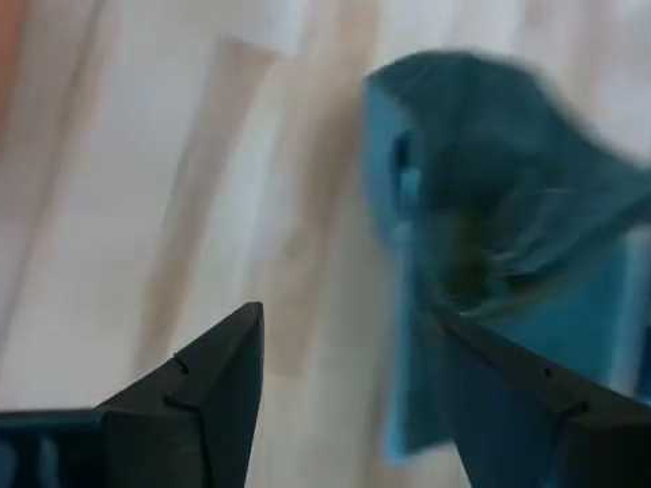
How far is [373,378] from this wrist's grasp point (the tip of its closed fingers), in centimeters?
18.0

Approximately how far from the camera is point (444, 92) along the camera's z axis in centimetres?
23.4

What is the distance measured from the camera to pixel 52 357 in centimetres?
21.2

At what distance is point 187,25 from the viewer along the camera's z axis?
0.250 metres

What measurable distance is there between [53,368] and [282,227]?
14.0 cm

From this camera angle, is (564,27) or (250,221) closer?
(250,221)

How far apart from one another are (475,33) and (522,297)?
7.96 inches

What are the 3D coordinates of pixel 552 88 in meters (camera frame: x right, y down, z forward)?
(0.180, -0.123, 0.353)

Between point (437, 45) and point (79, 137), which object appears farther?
point (437, 45)

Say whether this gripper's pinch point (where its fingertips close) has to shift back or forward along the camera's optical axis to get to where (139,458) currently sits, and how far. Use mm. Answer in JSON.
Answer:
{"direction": "back", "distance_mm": 68}

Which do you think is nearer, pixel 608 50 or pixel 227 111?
pixel 227 111

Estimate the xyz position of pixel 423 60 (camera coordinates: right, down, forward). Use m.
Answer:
(0.051, -0.096, 0.232)

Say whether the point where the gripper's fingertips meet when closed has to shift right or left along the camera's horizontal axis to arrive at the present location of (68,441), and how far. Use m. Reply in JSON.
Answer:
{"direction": "left", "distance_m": 0.027}

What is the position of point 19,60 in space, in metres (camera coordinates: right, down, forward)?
(-0.155, -0.093, 0.216)

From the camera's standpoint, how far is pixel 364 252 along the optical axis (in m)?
0.280

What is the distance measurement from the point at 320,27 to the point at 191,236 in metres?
0.157

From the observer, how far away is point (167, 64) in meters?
0.244

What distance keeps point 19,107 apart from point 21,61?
2.4 cm

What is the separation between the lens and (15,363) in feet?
0.675

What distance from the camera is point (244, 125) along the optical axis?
258mm

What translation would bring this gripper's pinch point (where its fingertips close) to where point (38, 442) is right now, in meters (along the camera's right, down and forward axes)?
(-0.030, -0.004, -0.075)

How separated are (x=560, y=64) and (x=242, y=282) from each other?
310 millimetres

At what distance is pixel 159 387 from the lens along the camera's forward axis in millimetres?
64

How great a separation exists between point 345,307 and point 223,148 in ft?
0.393

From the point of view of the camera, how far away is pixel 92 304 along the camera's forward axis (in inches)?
8.68
